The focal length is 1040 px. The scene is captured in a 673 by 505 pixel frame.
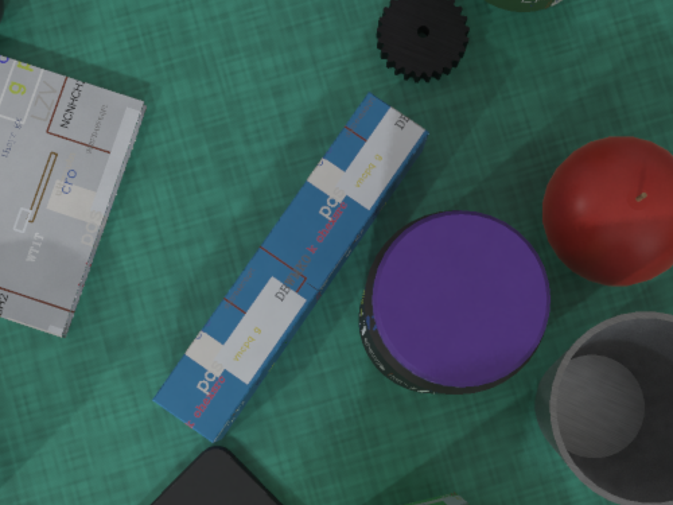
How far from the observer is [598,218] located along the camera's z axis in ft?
1.701

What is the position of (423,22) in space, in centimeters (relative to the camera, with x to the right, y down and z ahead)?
(4.9, -12.9, 58.9)

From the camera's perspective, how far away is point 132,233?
58.6cm

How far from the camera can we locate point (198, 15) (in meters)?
0.603

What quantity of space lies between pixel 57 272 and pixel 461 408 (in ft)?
0.772

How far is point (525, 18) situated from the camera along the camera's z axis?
60.3 centimetres

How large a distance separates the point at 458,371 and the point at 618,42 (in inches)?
10.39

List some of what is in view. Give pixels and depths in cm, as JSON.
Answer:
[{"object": "cup", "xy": [645, 410], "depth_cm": 56.8}]

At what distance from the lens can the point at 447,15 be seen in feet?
1.936

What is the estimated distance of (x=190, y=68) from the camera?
1.965ft

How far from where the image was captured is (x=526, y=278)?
435 millimetres

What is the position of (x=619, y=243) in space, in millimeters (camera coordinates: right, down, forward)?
(140, -5, 518)

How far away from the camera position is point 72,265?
1.882ft
